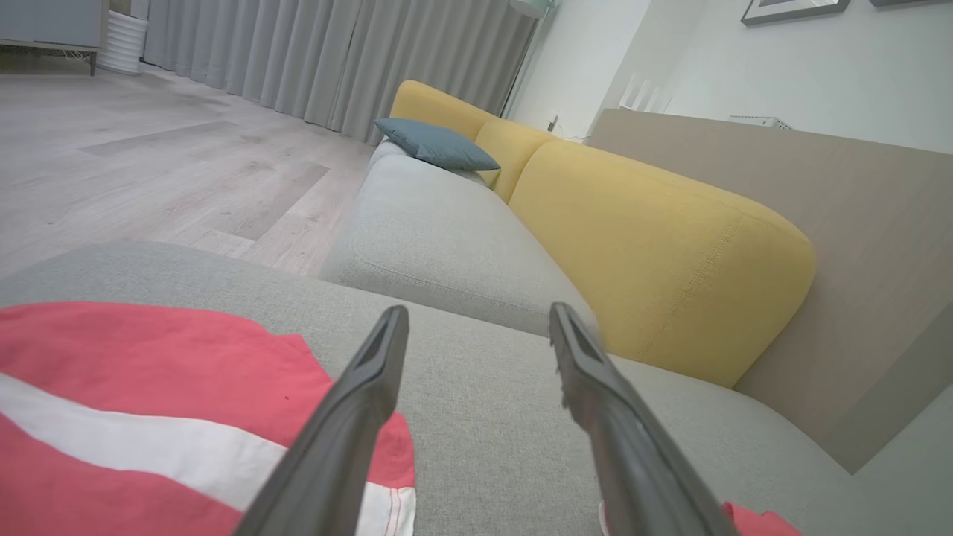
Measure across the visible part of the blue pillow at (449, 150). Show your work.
Actual size ~ 65.6 cm
Opposite edges: (373, 122), (499, 168)
Size in pixels = sqrt((499 - 373)**2 + (168 - 122)**2) = 134 px
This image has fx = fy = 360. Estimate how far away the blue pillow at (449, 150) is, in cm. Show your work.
Distance from the camera = focal length * actual size / size in pixels = 360 * 65.6 / 134 = 176.2 cm
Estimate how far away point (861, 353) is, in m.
0.637
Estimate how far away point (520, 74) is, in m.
3.323
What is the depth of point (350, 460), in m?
0.066
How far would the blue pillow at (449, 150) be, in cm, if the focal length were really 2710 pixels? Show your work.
Distance from the camera = focal length * actual size / size in pixels = 2710 * 65.6 / 134 = 1326.7 cm
